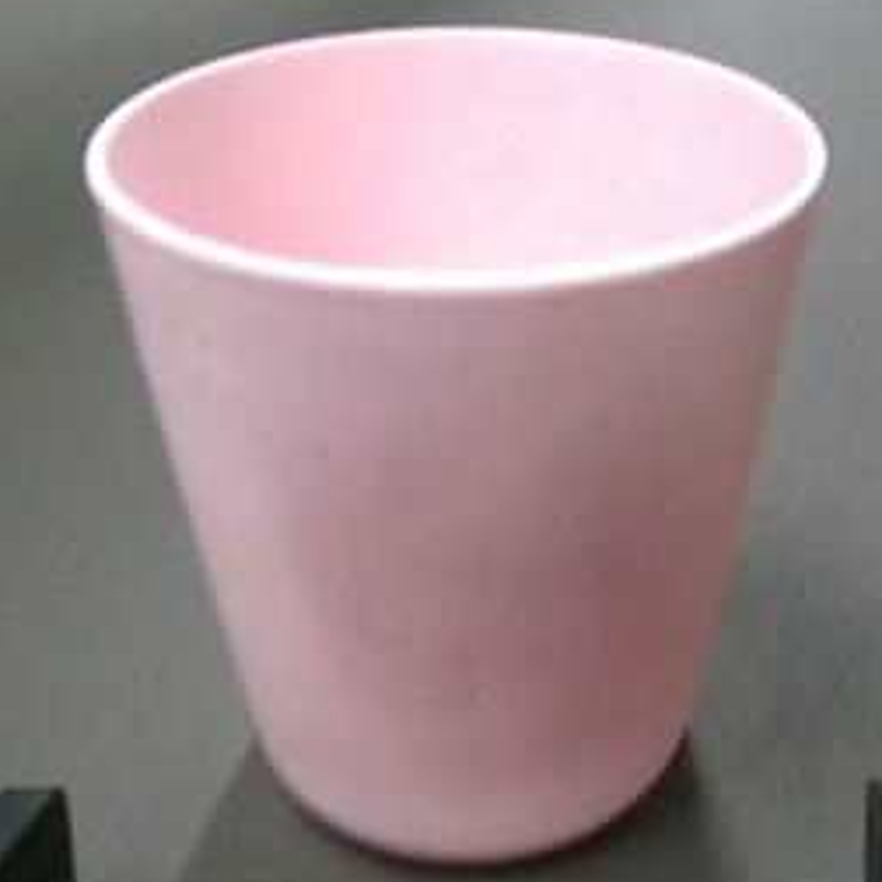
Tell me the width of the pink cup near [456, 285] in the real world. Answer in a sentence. A gripper closing on the pink cup near [456, 285] needs an opening of about 63 millimeters.
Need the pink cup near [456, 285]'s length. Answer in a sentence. The maximum extent of the pink cup near [456, 285] is roughly 97 millimeters.
